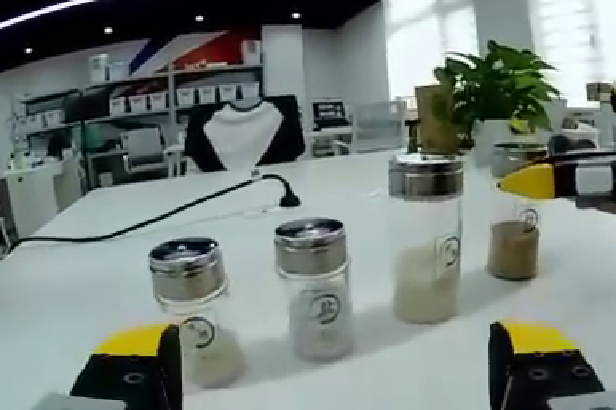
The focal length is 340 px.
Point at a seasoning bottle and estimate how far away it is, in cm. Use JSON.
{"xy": [311, 248], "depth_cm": 19.0}
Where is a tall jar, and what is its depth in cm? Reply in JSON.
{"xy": [425, 182], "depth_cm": 21.7}
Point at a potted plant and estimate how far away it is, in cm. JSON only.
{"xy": [495, 94], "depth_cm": 85.1}
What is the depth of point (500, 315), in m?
0.231
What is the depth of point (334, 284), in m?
0.197
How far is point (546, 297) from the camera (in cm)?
24.2
